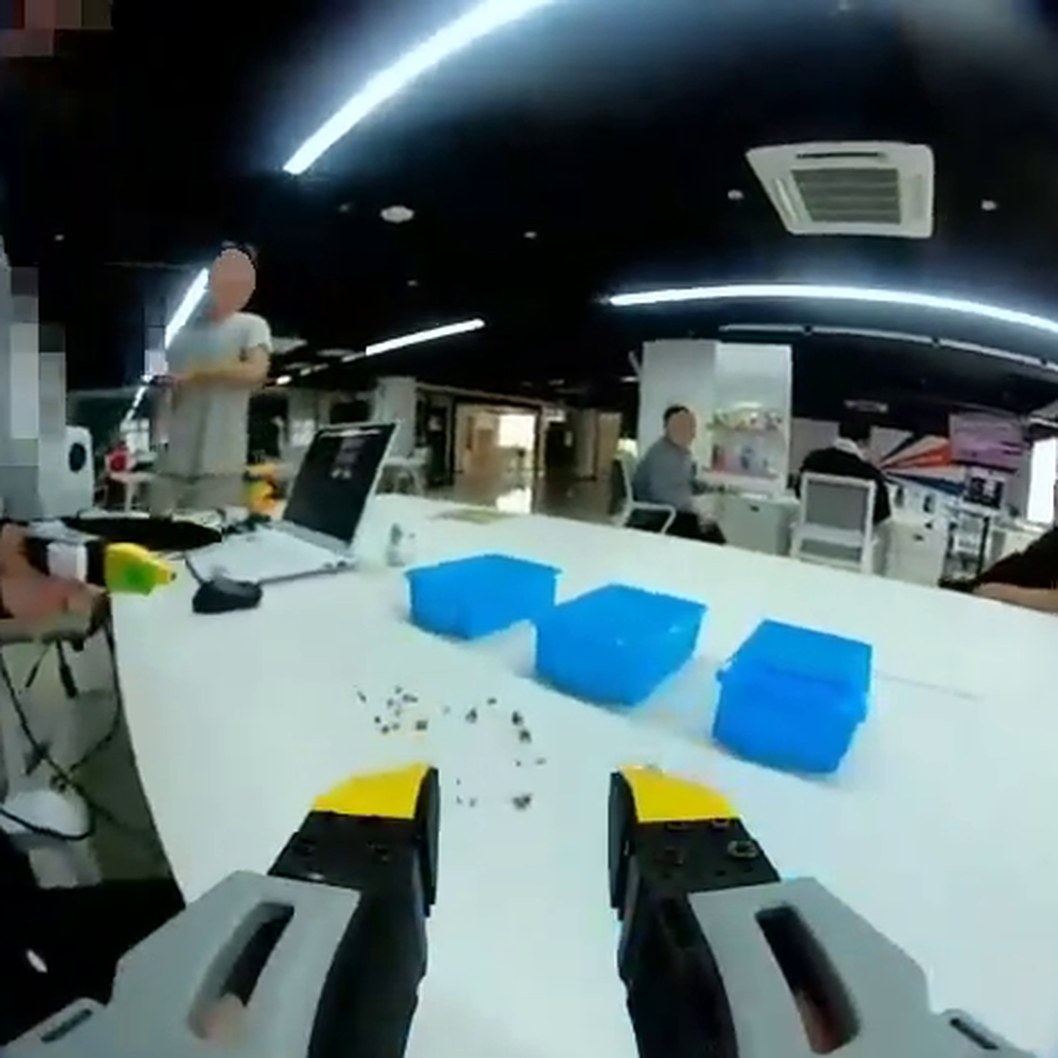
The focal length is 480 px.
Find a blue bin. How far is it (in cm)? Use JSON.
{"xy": [469, 597], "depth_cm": 49.5}
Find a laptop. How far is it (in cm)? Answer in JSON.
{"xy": [313, 536], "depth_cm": 83.1}
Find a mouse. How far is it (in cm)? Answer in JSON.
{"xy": [218, 597], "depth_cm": 50.8}
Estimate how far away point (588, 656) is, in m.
0.39
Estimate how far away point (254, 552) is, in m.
0.78
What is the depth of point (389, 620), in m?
0.55
